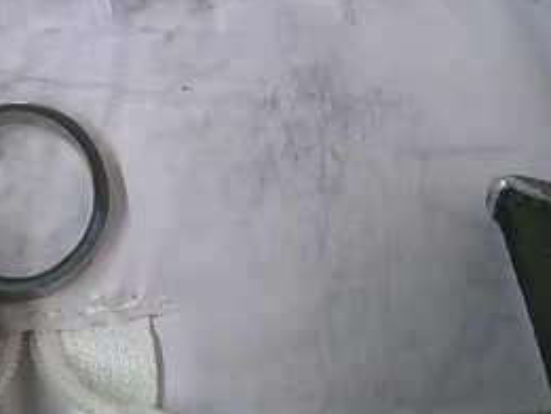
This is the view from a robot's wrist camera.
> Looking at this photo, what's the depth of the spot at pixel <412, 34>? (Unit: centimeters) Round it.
Around 11 cm.
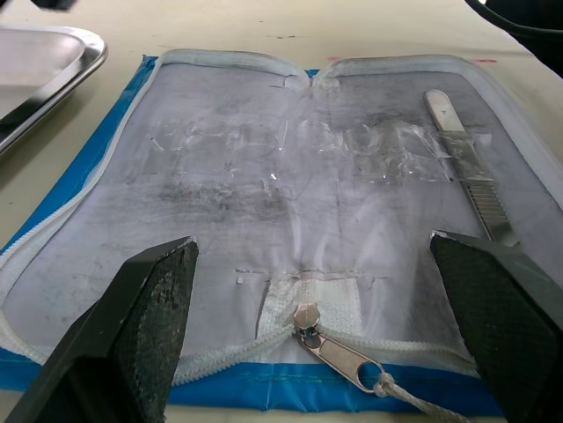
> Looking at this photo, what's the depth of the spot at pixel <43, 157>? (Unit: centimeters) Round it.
Around 15 cm.
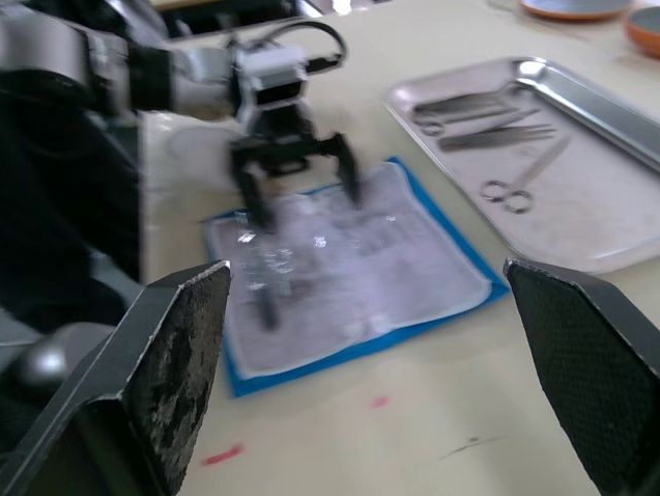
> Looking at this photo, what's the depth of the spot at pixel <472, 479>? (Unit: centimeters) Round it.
Around 19 cm.
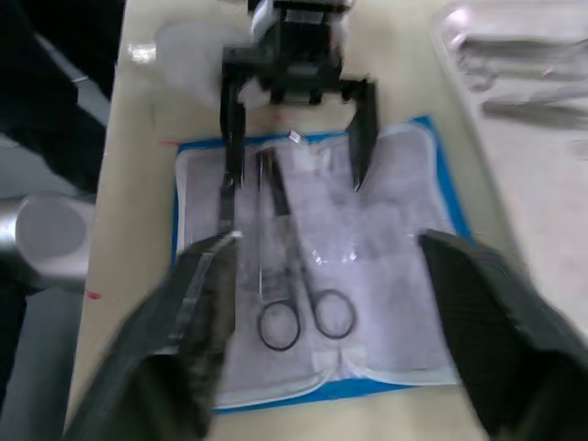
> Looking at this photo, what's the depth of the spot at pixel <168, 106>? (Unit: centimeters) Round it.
Around 26 cm.
